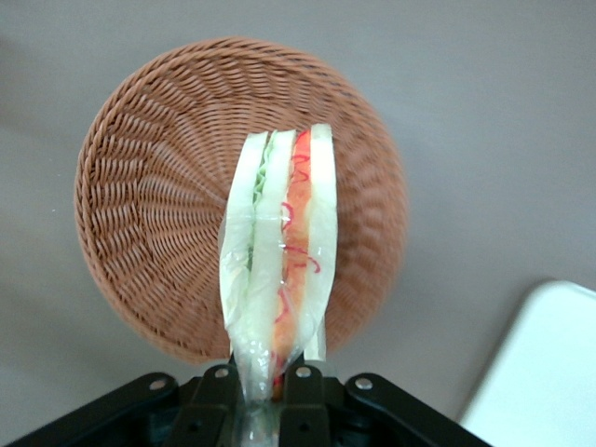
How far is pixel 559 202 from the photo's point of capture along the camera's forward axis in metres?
0.34

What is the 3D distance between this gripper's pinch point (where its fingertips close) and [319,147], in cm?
9.5

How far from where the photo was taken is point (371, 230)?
1.067 feet

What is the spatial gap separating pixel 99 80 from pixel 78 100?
0.098 feet

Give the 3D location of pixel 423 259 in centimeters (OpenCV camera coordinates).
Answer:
(12.3, 3.1, 36.1)

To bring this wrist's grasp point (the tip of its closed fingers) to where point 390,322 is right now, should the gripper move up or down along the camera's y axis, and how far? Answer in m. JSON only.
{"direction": "down", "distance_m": 0.046}

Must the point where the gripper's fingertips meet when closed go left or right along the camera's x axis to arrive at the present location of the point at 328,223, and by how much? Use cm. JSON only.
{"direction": "right", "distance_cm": 2.4}

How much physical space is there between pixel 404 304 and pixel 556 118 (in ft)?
0.73

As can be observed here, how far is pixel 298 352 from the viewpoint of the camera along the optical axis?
0.13 metres

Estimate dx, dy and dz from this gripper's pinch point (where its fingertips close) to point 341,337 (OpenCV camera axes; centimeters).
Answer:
(4.8, 4.4, 15.5)

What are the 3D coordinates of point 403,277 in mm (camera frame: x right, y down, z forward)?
(105, 50, 366)

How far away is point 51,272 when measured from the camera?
39.6cm

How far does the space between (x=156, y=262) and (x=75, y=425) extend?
29.3 centimetres

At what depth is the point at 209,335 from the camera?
35.5 cm

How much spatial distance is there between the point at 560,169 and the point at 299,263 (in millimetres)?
318

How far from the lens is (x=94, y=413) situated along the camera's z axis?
96 mm

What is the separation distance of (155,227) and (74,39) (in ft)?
0.65

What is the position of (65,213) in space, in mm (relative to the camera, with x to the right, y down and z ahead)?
(-251, -16, 383)

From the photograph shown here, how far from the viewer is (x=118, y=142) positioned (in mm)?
324

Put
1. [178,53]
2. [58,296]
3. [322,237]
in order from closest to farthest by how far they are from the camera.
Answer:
[322,237] → [178,53] → [58,296]

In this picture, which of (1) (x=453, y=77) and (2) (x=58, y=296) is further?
(2) (x=58, y=296)

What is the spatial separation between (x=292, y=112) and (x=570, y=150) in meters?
0.26

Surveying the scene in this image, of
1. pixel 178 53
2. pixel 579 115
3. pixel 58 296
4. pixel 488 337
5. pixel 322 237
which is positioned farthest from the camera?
pixel 58 296

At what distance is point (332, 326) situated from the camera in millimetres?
327

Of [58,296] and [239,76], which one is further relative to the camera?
[58,296]

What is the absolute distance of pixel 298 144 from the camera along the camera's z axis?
17.9cm

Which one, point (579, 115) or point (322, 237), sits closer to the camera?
point (322, 237)
